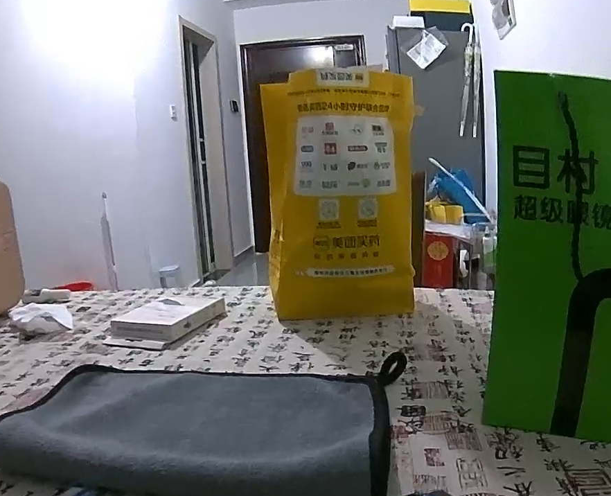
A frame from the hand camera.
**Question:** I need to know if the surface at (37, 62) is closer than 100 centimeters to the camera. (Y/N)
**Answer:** N

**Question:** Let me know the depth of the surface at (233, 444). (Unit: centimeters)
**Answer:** Maybe 32.9 centimeters.

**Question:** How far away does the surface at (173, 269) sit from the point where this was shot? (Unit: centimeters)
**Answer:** The depth is 328.8 centimeters.

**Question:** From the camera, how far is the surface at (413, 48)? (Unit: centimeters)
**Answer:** Maybe 306.5 centimeters.

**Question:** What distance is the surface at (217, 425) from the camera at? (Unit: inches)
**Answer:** It's 14.2 inches away.

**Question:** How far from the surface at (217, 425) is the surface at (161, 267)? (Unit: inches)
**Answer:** roughly 117.6 inches

